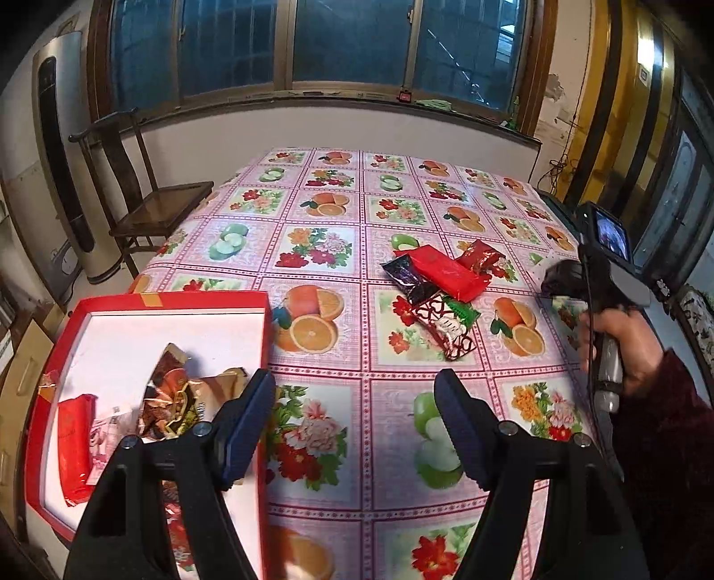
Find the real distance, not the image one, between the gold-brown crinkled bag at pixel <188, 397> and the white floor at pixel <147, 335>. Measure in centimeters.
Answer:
12.7 cm
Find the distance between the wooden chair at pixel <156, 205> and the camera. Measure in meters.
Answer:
1.002 m
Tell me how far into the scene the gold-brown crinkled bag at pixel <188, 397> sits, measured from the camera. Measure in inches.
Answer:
6.1 in
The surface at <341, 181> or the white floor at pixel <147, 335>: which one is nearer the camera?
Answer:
the white floor at pixel <147, 335>
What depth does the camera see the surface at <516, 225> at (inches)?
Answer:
18.8 in
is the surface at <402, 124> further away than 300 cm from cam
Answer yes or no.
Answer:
no
